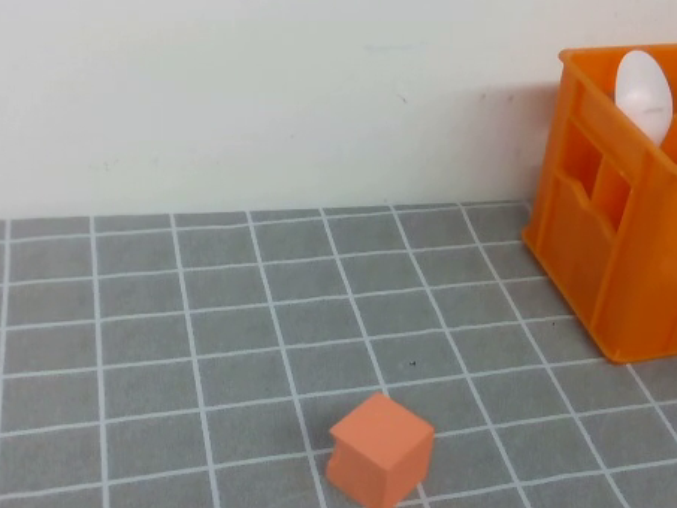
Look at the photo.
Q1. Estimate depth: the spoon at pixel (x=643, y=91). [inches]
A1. 20.1 in.

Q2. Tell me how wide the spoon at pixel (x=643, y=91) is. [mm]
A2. 43 mm.

